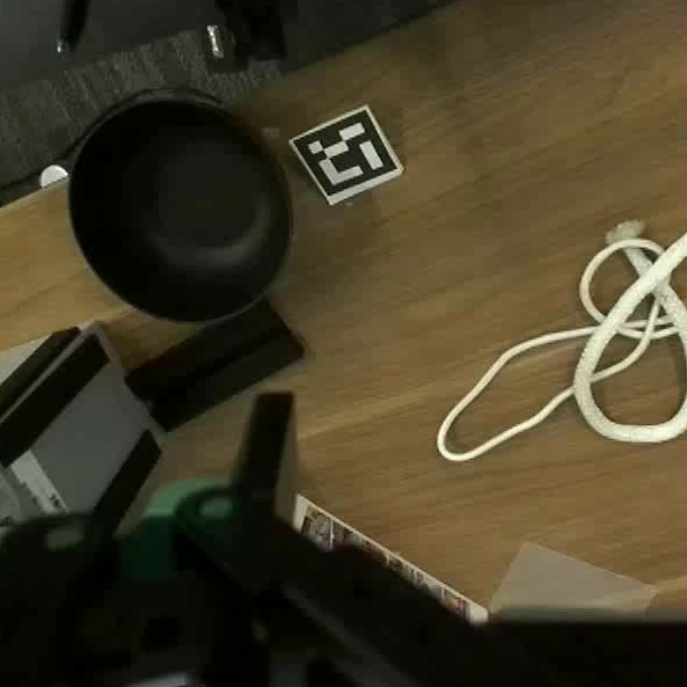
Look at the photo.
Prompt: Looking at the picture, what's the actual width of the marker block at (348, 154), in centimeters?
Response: about 6.8 cm

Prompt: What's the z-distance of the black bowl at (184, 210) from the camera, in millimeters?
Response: about 700 mm

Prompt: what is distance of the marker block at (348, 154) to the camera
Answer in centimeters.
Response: about 65.1 cm

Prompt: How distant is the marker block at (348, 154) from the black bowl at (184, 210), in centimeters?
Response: about 14.9 cm

